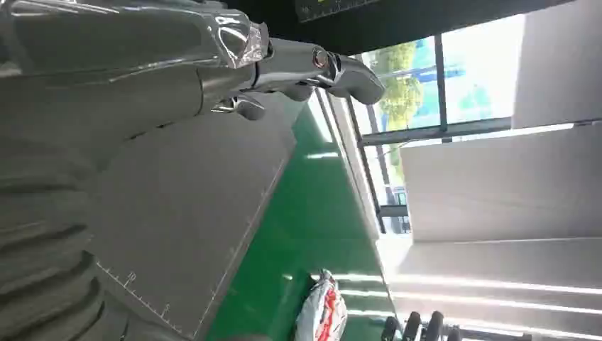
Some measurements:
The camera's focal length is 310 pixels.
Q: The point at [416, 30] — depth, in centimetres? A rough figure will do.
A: 32 centimetres
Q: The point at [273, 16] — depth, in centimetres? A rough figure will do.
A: 36 centimetres
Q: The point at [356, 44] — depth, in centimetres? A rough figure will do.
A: 35 centimetres
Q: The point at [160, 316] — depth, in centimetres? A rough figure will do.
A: 24 centimetres
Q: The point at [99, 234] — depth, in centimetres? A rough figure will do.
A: 21 centimetres
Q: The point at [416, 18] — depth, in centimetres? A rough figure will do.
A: 31 centimetres
